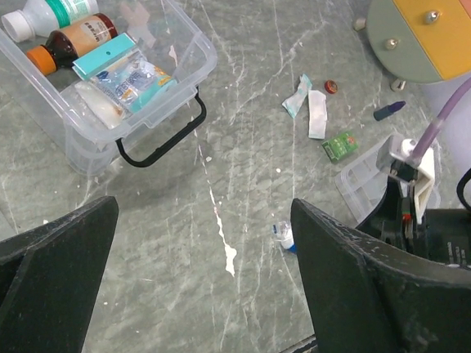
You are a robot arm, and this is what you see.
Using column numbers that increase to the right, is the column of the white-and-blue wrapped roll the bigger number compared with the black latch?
yes
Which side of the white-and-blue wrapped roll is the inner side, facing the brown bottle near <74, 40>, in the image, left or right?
left
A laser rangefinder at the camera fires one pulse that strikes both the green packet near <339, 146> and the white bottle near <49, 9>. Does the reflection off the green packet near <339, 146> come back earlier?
no
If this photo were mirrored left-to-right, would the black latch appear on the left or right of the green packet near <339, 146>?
right
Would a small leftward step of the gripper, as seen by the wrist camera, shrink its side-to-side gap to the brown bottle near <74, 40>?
yes
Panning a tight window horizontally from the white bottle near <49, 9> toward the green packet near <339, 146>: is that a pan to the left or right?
right
